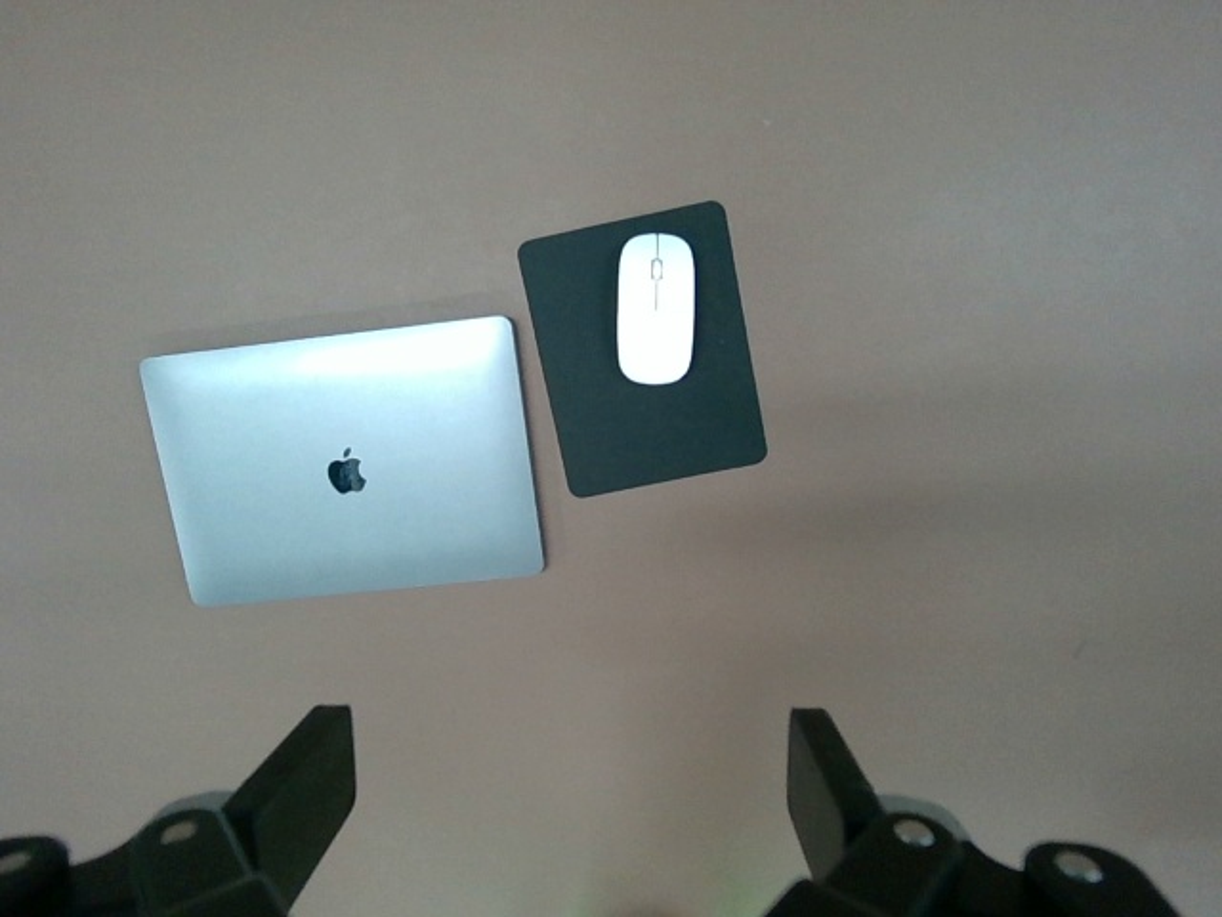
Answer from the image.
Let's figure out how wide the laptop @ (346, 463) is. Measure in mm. About 212 mm
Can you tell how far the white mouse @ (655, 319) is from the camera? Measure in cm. About 56.0 cm
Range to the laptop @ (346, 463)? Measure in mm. About 604 mm
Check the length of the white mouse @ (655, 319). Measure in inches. About 4.5 in
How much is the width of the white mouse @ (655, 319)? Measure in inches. About 2.3 in
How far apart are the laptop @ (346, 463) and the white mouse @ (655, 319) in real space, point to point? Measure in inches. About 10.9 in
